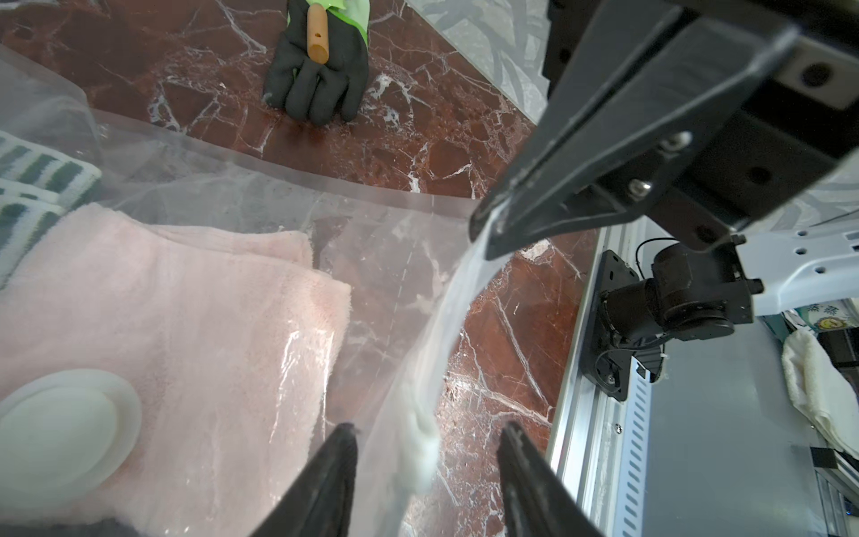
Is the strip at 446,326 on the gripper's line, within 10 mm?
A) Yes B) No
B
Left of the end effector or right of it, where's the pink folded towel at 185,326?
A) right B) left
B
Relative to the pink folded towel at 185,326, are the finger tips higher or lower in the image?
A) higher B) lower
B
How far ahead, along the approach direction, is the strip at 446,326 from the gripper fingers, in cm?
1.3 cm
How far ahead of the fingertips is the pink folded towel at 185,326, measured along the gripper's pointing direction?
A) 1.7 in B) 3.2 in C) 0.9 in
B
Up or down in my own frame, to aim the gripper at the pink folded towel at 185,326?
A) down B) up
A
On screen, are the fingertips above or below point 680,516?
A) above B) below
A
